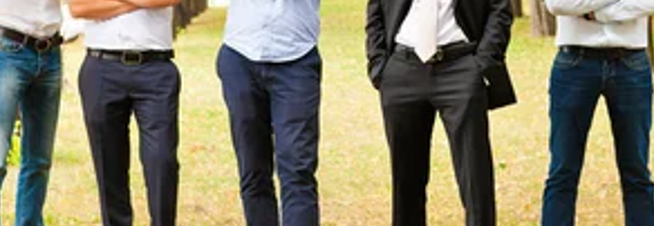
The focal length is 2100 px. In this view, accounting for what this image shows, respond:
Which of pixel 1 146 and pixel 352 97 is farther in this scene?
pixel 352 97

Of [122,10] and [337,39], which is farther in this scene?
[337,39]

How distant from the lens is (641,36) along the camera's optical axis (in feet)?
29.1

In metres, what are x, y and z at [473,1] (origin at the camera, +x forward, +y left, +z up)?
(8.44, -0.59, 0.45)

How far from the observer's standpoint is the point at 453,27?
842cm

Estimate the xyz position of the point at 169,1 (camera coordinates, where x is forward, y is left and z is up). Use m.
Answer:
(9.78, 0.73, 0.52)

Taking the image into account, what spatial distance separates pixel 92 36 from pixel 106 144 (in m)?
0.51

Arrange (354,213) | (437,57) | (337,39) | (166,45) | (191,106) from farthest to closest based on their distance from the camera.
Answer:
(337,39) > (191,106) > (354,213) > (166,45) > (437,57)

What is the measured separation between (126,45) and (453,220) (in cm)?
392

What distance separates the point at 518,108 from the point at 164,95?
12.5m

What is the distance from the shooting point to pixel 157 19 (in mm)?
9904

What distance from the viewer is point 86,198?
1450 centimetres

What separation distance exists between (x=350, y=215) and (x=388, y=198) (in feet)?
3.77

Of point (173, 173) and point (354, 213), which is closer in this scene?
point (173, 173)

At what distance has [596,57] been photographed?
29.0ft

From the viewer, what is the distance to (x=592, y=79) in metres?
8.83

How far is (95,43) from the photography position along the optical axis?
9882mm

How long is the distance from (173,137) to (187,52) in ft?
70.6

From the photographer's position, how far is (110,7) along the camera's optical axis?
9801 mm

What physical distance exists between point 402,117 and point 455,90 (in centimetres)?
27

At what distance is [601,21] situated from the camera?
28.8 feet

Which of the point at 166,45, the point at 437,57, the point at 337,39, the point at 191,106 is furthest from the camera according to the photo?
the point at 337,39

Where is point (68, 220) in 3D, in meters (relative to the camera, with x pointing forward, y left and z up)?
(12.93, 1.58, -0.66)
